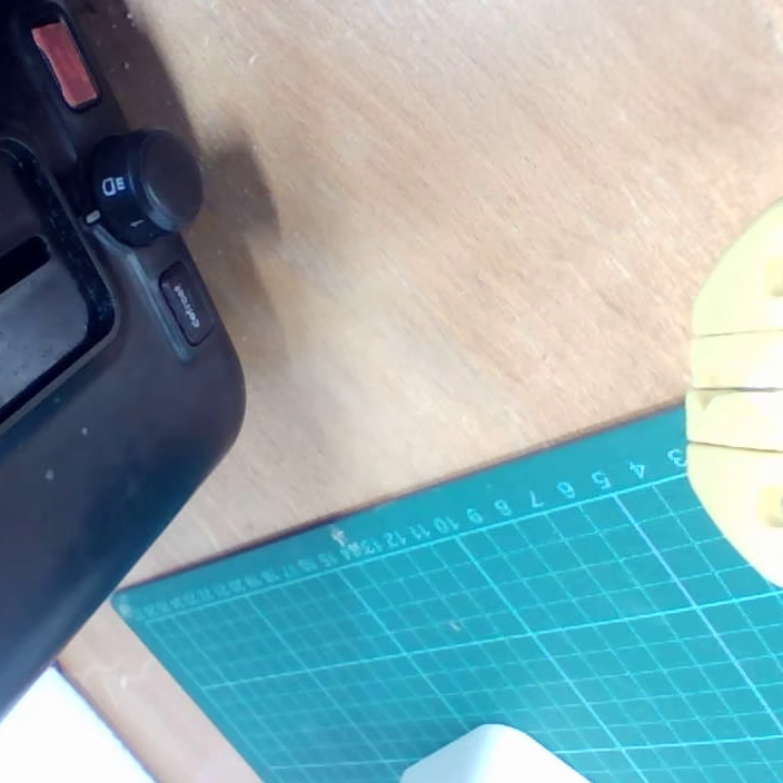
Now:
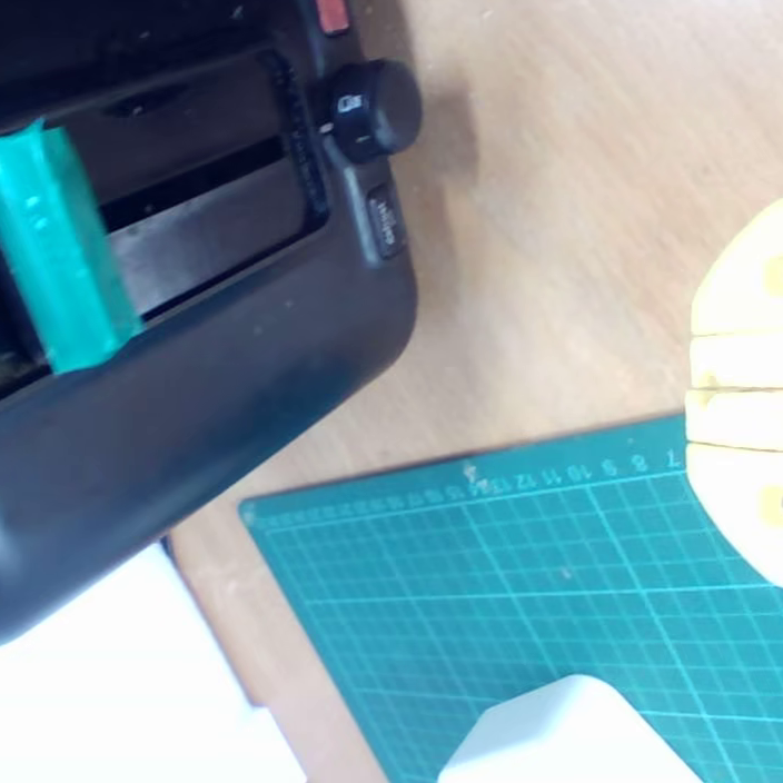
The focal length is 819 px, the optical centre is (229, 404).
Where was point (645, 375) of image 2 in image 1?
[492, 418]
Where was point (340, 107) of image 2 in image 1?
[105, 190]
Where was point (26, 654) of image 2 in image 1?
out of view
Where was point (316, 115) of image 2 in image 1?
[76, 205]
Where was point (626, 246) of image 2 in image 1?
[445, 289]
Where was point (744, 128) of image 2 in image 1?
[543, 153]
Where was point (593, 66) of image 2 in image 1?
[372, 105]
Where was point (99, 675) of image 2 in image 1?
out of view
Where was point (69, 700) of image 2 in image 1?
out of view
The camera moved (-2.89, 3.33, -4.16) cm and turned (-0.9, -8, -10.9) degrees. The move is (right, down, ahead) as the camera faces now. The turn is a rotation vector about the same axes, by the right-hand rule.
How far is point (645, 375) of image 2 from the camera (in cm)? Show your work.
In image 1: (492, 418)
Lens distortion: small
Corrected for the turn = (492, 418) rotated by (0.9, 8, 10.9) degrees = (617, 469)
Shift in y = 469 - 375 = 94 px
Pixels from centre = 469 - 404 = 65 px
Depth = (focal length × move down - pixels from centre × move ahead) / shift = (819 × 3.33 - 65 × (-4.16)) / 94 = (2727.27 - (-270.4)) / 94 = 2997.67 / 94 = 31.9 cm
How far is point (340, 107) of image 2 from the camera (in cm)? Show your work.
In image 1: (105, 190)
Lens distortion: small
Corrected for the turn = (105, 190) rotated by (0.9, 8, 10.9) degrees = (263, 169)
Shift in x = 263 - 340 = -77 px
Pixels from centre = 263 - 229 = 34 px
Depth = (focal length × move right - pixels from centre × move ahead) / shift = (819 × (-2.89) - 34 × (-4.16)) / (-77) = (-2366.91 - (-141.44)) / (-77) = -2225.47 / (-77) = 28.9 cm
